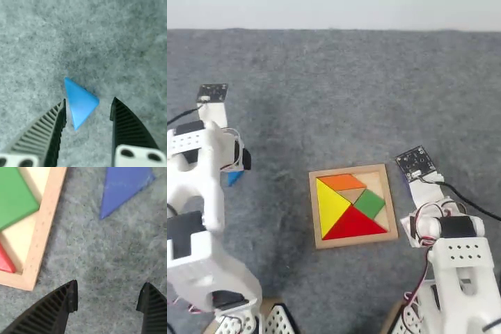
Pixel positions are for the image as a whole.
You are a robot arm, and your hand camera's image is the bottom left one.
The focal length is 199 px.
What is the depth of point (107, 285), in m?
0.157
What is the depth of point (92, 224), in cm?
15.1
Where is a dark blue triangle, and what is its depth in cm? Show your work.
Position in the image: (124, 176)
Edges: (105, 182), (143, 187)
Size in the image = sqrt((143 - 105)^2 + (187 - 182)^2) = 38 px
Physical size ≈ 2.8 cm
Distance = focal length * physical size / size in the image = 199 * 2.8 / 38 = 14.7 cm
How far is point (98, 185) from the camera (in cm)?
14.7
